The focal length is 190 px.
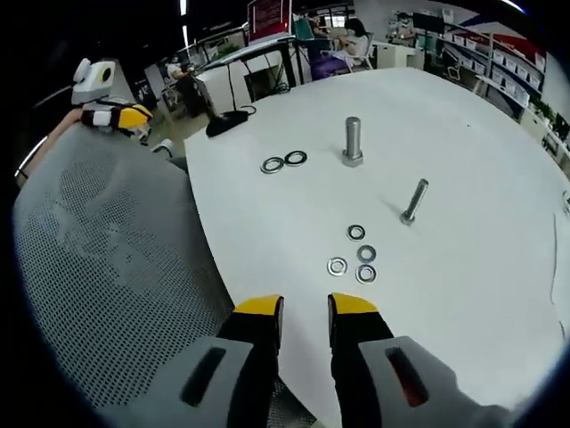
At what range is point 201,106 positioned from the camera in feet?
10.18

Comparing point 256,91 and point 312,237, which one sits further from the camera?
point 256,91

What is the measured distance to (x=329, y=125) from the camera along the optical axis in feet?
1.06

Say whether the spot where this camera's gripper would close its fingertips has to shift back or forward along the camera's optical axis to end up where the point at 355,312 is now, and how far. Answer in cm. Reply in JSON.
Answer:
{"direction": "back", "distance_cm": 4.8}

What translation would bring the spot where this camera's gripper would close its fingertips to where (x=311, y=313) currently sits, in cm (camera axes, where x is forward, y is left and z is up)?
(2.3, -0.1, -3.5)

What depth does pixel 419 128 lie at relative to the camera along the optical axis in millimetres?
287

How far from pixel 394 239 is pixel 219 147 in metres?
0.35

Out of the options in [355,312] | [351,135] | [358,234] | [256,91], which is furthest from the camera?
[256,91]

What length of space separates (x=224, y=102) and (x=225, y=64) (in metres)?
1.71

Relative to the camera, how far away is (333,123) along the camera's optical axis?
1.073 ft

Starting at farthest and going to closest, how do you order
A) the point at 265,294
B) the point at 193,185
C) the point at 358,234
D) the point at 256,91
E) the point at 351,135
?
the point at 256,91 → the point at 193,185 → the point at 351,135 → the point at 358,234 → the point at 265,294

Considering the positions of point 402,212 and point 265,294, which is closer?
point 265,294

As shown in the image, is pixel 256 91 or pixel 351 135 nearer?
pixel 351 135

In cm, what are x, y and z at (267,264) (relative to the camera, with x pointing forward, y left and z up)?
(18.7, 3.1, -5.4)

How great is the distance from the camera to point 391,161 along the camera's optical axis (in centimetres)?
24.2

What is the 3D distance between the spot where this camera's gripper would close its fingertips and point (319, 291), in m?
0.04

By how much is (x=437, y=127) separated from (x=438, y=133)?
0.104ft

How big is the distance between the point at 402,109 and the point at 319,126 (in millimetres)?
219

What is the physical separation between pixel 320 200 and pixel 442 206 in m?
0.16

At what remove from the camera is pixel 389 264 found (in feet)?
0.53

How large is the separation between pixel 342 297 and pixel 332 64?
96.09 inches

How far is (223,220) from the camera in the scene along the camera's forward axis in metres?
0.23

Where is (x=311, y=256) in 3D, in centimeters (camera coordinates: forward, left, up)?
(18.4, -1.4, -4.4)

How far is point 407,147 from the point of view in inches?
10.11

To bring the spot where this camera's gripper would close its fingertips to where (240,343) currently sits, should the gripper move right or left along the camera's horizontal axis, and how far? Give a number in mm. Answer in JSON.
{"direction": "left", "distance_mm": 32}

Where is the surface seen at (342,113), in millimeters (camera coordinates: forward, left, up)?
(350, -94, 207)

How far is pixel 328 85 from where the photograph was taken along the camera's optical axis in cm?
48.8
